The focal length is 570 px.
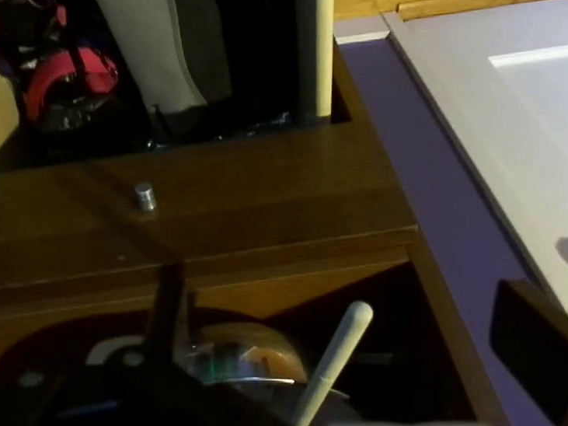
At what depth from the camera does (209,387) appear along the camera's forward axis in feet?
0.317

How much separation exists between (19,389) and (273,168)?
1.133ft

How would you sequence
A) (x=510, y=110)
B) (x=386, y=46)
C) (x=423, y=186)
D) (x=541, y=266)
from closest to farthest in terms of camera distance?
(x=541, y=266)
(x=423, y=186)
(x=510, y=110)
(x=386, y=46)

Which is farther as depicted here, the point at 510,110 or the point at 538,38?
the point at 538,38

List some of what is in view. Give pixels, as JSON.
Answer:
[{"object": "wooden spoon", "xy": [329, 378]}]

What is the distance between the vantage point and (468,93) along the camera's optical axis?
1238mm

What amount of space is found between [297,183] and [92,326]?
0.586 ft

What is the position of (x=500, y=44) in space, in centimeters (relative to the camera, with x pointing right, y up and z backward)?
(49.7, 39.0, -139.7)

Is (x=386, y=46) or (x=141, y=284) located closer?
(x=141, y=284)

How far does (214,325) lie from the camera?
387 millimetres

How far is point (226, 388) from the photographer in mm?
96

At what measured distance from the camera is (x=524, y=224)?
95.1 centimetres

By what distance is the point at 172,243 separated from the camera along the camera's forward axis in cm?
38.3

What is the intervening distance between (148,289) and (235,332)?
0.065 meters

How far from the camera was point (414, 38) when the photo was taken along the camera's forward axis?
1.439m

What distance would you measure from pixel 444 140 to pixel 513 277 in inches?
13.14

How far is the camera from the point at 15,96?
21.46 inches

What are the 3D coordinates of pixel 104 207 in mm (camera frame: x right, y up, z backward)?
(-132, 4, -408)
